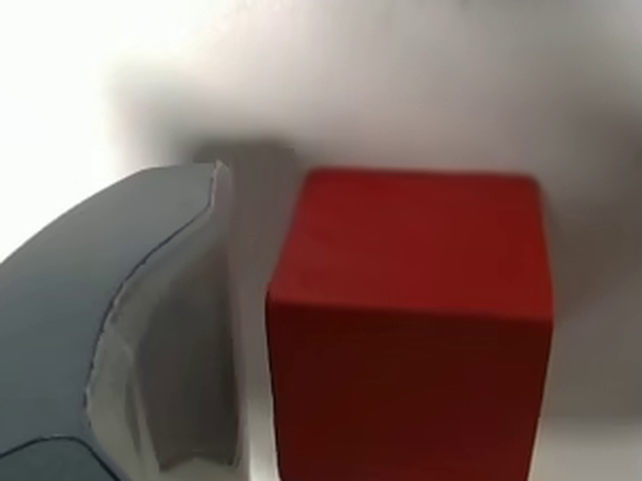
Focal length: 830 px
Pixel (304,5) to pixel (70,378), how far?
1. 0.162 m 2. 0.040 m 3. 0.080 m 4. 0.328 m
3. 0.080 m

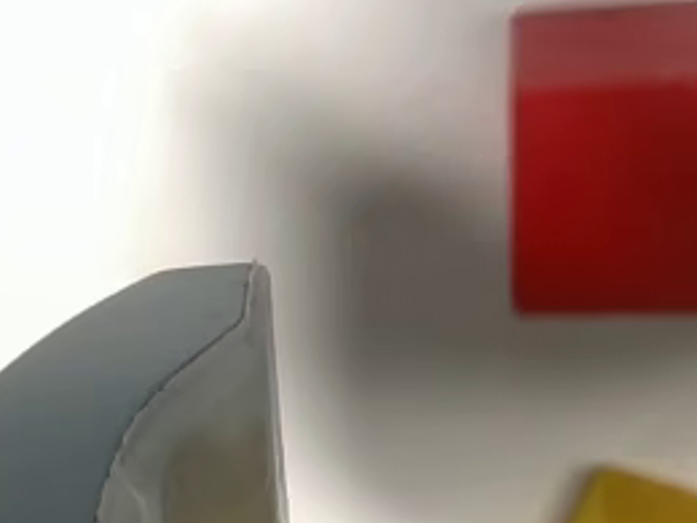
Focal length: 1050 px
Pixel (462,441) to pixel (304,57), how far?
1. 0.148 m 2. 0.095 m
2. 0.095 m

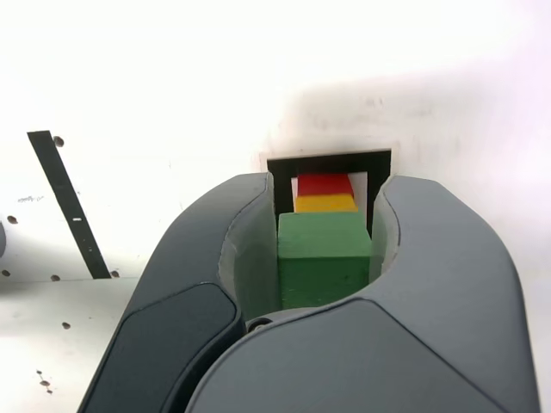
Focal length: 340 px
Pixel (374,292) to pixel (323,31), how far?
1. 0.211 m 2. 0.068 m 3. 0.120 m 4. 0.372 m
1. 0.211 m

